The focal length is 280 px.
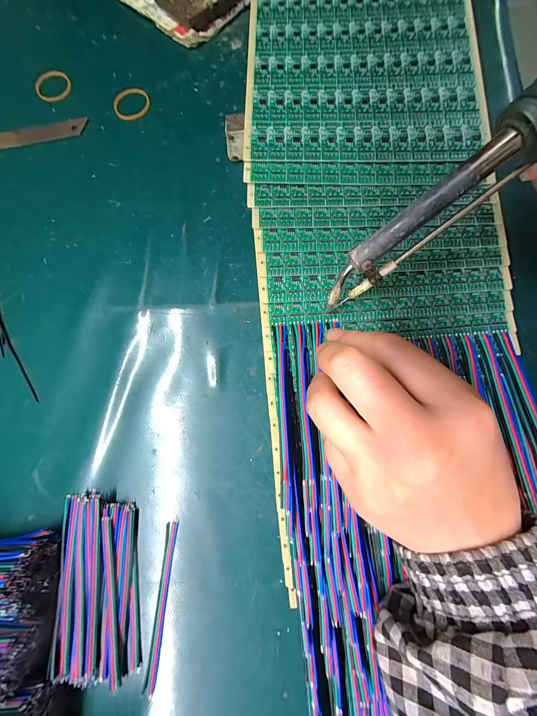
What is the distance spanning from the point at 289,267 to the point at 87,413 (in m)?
0.180

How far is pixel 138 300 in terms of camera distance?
22.7cm

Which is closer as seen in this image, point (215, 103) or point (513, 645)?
point (513, 645)

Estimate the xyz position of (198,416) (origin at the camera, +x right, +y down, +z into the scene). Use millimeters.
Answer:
(-51, 43, 208)

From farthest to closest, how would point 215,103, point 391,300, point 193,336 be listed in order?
point 215,103 > point 193,336 > point 391,300

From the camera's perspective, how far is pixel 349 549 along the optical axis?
0.535 feet

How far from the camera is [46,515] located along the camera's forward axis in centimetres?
19.5

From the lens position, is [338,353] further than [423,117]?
No

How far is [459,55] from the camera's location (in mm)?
204

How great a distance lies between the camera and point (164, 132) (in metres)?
0.258

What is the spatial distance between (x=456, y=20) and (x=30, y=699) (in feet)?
1.694

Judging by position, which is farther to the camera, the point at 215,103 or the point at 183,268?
the point at 215,103

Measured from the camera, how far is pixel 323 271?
0.619ft

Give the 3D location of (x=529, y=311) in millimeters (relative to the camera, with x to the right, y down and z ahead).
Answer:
(199, -35, 216)

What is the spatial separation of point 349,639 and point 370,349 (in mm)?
162

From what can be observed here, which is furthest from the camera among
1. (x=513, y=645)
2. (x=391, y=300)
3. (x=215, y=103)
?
(x=215, y=103)

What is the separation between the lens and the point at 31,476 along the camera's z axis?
0.661ft

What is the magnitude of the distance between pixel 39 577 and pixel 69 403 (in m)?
0.108

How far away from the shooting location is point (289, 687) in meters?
0.172

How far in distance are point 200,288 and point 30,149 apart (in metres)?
0.208

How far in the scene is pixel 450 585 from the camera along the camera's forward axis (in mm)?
121

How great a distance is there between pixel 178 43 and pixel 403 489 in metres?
0.423

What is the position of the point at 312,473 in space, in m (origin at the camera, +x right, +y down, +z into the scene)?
(0.027, 0.070, 0.172)
